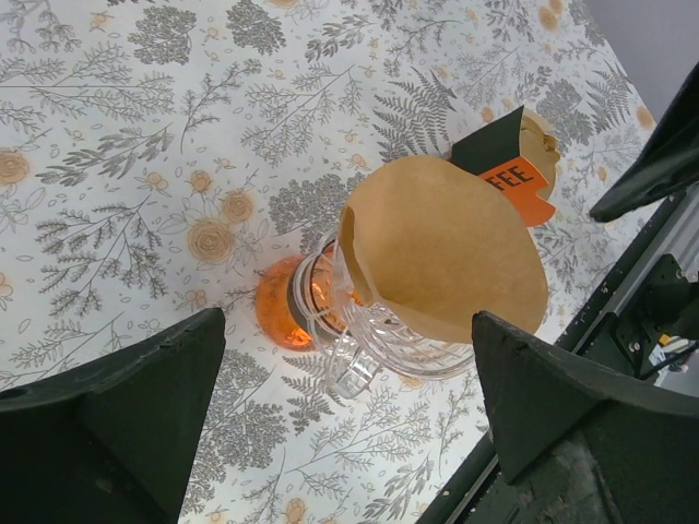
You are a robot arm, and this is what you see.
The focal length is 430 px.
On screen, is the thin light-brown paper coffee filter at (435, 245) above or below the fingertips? In the 2D image, the thin light-brown paper coffee filter at (435, 245) is above the fingertips.
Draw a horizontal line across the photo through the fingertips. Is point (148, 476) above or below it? In the photo, point (148, 476) is below the fingertips.
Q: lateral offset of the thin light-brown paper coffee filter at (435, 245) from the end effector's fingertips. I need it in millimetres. Best guess: 46 millimetres to the right.
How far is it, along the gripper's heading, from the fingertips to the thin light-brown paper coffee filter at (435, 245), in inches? Approx. 3.0 inches.
